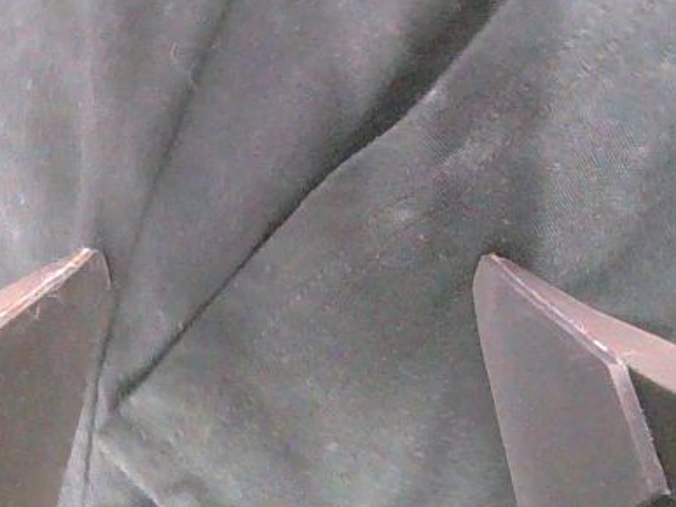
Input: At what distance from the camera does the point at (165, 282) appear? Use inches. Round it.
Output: Approximately 6 inches.
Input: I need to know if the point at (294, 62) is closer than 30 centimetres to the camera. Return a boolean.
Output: true
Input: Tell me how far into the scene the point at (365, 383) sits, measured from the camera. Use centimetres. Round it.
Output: Approximately 15 centimetres.
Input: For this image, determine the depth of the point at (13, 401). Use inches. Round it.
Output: 4 inches or so.
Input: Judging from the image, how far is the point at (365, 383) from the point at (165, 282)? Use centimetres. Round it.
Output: About 5 centimetres, straight-line.
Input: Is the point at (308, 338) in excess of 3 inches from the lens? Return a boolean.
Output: true
